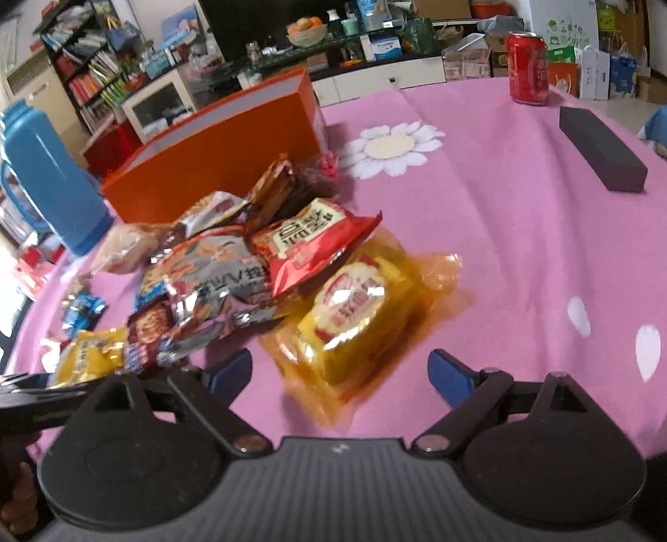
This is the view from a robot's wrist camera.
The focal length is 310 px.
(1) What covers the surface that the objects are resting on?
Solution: The surface is covered by a pink cloth with white flower and petal designs.
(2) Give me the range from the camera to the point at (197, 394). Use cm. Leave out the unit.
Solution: 7.3
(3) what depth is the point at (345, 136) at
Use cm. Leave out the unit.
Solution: 38.9
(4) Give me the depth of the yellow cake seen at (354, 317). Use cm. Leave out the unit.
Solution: 15.0
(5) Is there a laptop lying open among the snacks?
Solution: No, there is no open laptop among the snacks.
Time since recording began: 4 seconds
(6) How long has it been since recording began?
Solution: It has been 4 seconds since recording began.
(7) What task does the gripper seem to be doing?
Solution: It seems to be reaching to pick up a packaged snack from the pile.
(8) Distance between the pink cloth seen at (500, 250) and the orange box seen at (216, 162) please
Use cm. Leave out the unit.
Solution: 28.0
